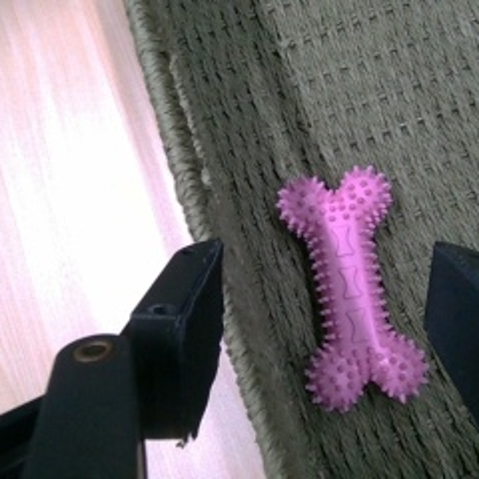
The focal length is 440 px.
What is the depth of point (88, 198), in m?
0.262
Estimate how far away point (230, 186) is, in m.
0.251
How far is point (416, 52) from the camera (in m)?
0.257
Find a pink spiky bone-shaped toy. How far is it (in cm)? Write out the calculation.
Position in the image: (348, 286)
Endpoints: (337, 187), (368, 382)
Size in pixels = sqrt((368 - 337)**2 + (382 - 187)**2) = 197 px
Real size ~ 9.5 cm
Depth = focal length * real size / size in pixels = 440 * 9.5 / 197 = 21.2 cm
